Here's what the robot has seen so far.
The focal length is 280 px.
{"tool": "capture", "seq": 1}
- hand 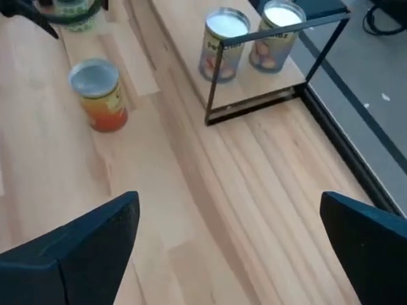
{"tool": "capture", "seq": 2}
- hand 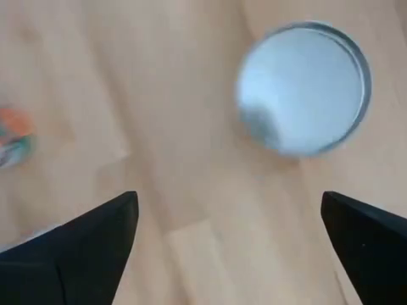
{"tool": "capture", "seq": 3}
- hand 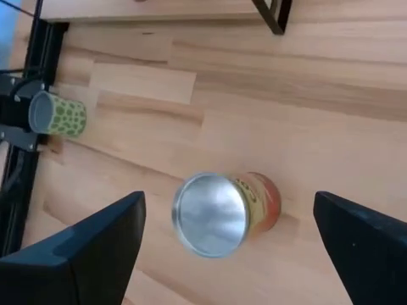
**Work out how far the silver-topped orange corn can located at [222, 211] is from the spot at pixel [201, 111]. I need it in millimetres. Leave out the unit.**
160

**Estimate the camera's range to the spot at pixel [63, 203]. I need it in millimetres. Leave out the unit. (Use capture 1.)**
399

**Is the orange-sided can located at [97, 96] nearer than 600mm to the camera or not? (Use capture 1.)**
Yes.

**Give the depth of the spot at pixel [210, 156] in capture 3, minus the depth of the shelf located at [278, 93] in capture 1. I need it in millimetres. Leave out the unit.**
-165

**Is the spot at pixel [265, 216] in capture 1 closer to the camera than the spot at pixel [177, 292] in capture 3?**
No.

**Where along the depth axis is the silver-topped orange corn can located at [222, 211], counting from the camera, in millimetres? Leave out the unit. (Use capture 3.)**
213

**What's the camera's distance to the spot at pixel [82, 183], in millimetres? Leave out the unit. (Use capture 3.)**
444

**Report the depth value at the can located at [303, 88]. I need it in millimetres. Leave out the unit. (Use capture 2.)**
142

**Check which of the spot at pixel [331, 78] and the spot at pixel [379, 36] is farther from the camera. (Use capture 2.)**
spot at pixel [379, 36]

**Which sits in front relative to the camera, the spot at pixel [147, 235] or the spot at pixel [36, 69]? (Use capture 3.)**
spot at pixel [147, 235]

